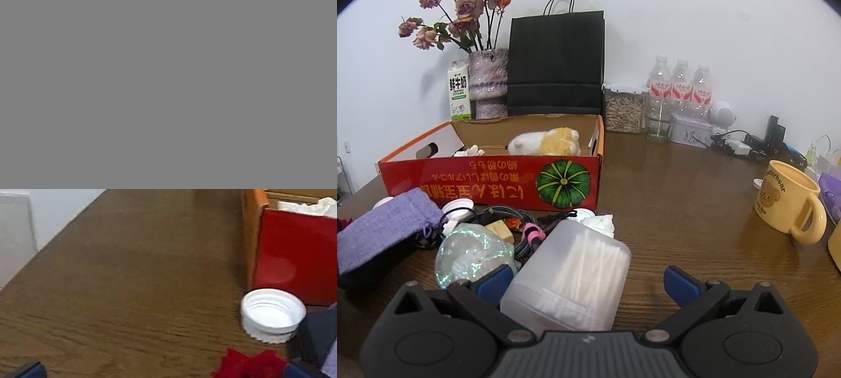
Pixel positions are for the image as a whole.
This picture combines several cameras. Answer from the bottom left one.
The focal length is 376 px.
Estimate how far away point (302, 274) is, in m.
0.25
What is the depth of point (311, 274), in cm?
24.9
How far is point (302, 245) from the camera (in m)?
0.24
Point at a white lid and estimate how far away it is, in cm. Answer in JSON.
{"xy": [273, 315], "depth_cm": 22.6}
